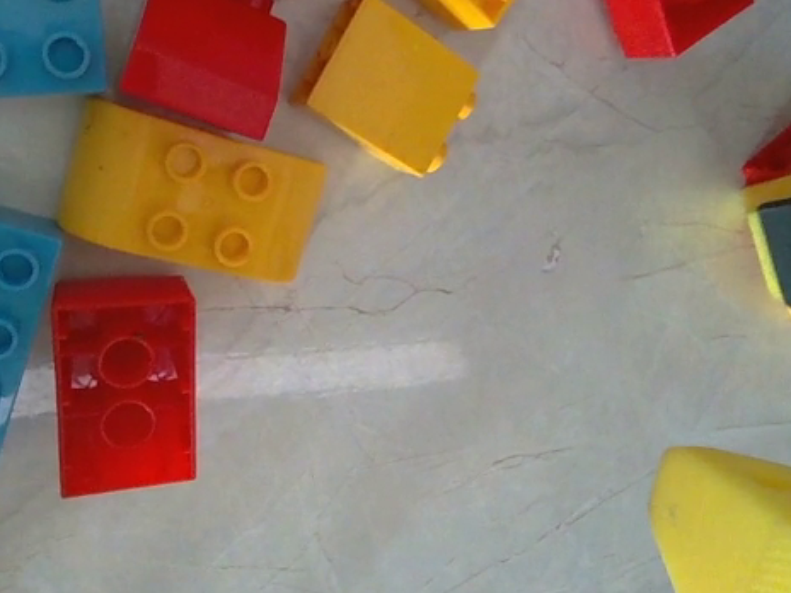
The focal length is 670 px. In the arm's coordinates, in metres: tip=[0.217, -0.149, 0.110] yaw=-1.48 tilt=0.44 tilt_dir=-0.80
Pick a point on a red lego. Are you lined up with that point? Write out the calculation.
Red lego: pixel (125, 384)
Going straight down, the gripper lands at: (195, 302)
Gap right in the image ~ -0.020 m
Gap up in the image ~ -0.012 m
Image right, in the arm's axes = (cos(yaw), sin(yaw)) = (cos(-1.48), sin(-1.48)) = (0.091, -0.996)
Image up, in the arm's axes = (-sin(yaw), cos(yaw)) = (0.996, 0.091)
Move = gap right * image right + gap up * image up = -0.020 * (0.091, -0.996) + (-0.012) * (0.996, 0.091) = (-0.014, 0.019) m
Goal = tip + move = (0.217, -0.149) + (-0.014, 0.019) = (0.203, -0.130) m
Length of the move = sqrt((-0.014)**2 + 0.019**2) = 0.024 m
Lined up (within 0.02 m)? 0.024 >= 0.02, so no
